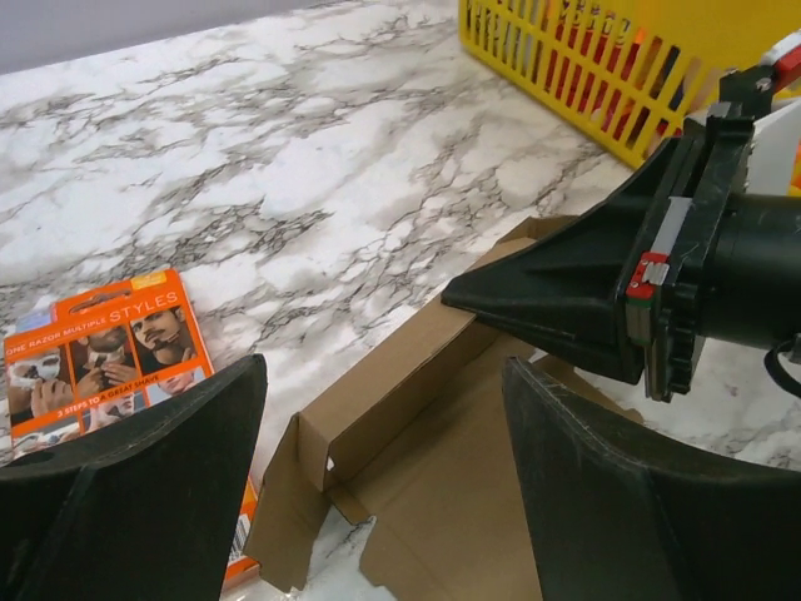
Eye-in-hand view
- distance left right from fingers to the orange printed razor box at (x=95, y=357), in cm? Digits only. Use signs: + is right.
= -16.4
- Compute the depth of the partly brown cardboard box at (x=409, y=435) in camera coordinates. In cm, please. Digits only.
= 27.6
- Determine if the end effector, advanced 20 cm along its pointing direction, would still be short of the orange printed razor box at (x=95, y=357).
= No
